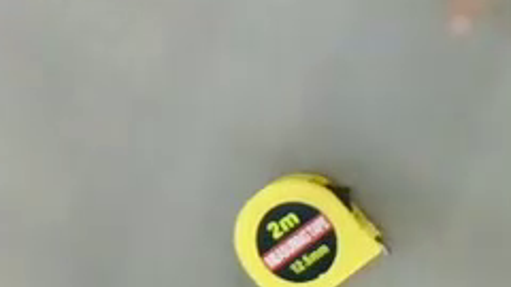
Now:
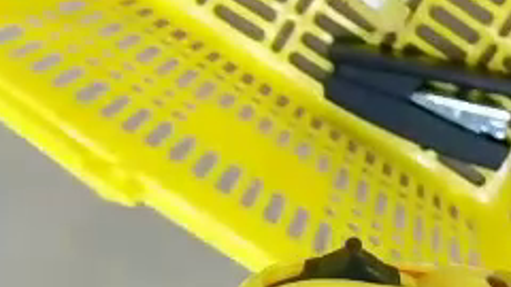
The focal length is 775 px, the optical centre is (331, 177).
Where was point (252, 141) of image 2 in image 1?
out of view
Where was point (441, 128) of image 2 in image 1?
out of view
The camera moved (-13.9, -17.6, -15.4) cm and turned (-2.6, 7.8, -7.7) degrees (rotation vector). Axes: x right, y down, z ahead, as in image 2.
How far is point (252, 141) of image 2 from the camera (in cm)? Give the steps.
In image 1: out of view, so can't triangulate
Depth ≈ 37.1 cm
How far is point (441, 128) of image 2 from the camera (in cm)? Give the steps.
In image 1: out of view, so can't triangulate
Depth ≈ 43.5 cm
